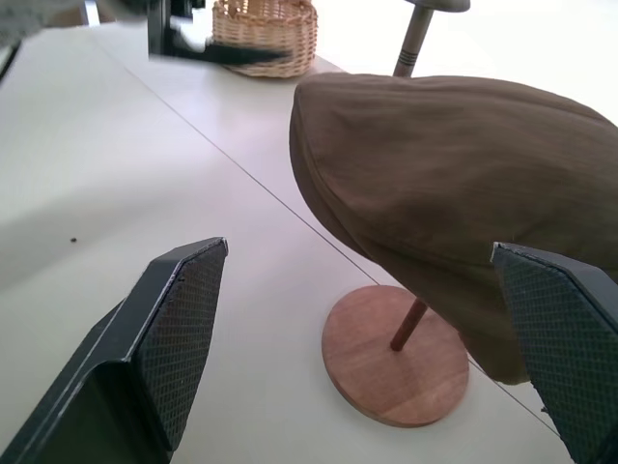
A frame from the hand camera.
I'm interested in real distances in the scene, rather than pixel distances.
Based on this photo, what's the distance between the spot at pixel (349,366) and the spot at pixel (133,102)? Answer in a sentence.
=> The spot at pixel (349,366) and the spot at pixel (133,102) sit about 53.0cm from each other.
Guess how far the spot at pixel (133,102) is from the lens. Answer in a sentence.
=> From where the picture was taken, the spot at pixel (133,102) is about 61.2cm away.
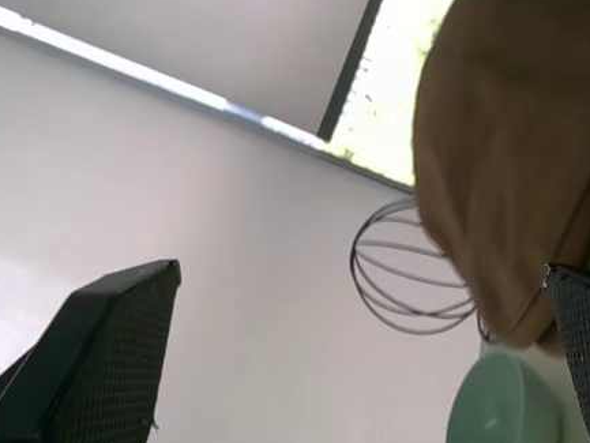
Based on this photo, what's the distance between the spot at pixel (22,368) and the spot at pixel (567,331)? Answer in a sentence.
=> The spot at pixel (22,368) and the spot at pixel (567,331) sit about 8.9cm from each other.
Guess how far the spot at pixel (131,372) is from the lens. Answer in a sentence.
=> From where the picture was taken, the spot at pixel (131,372) is about 8.0cm away.
